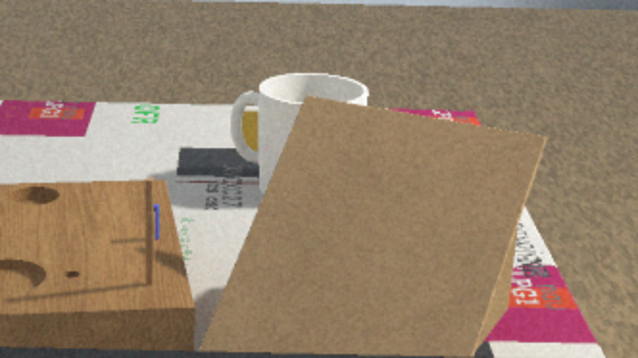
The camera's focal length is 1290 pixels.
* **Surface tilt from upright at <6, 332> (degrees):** 0 degrees
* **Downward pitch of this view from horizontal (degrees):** 21 degrees
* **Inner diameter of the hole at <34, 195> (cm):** 3.5 cm
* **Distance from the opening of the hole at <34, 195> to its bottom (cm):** 1.1 cm
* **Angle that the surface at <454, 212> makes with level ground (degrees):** 41 degrees
